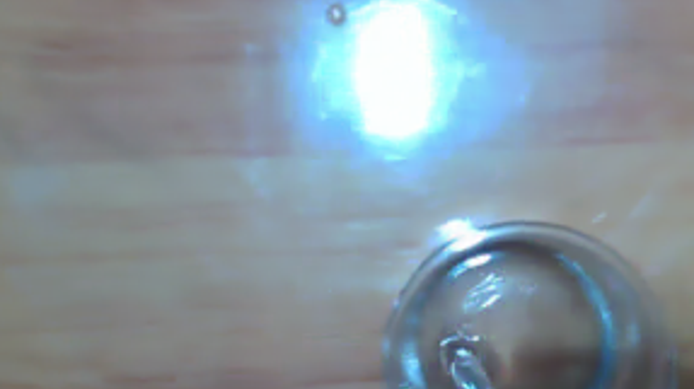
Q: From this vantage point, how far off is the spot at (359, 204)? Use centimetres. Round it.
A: About 40 cm from the camera.
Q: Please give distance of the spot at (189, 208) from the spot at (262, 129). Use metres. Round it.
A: Roughly 0.04 m.
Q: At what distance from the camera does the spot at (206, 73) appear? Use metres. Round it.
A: Maybe 0.41 m.
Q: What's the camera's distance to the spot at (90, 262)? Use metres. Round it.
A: Around 0.41 m.
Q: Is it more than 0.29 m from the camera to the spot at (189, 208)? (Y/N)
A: Y
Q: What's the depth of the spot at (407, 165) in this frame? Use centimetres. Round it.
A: Somewhere near 40 cm.
